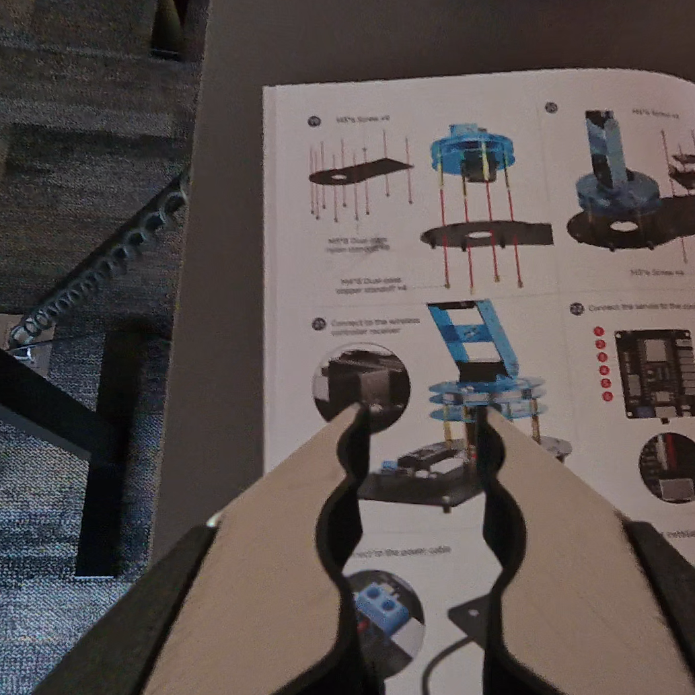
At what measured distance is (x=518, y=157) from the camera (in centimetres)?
23.2

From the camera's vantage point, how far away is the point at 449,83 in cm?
25.0

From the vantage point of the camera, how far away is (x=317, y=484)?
0.333ft

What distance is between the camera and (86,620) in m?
1.120

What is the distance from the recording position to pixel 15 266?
4.840ft

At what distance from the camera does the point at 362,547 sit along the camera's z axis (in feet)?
0.569

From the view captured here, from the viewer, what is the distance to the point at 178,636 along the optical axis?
0.233 feet

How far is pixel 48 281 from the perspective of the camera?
1458 mm

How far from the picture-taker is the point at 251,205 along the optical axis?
0.234 m
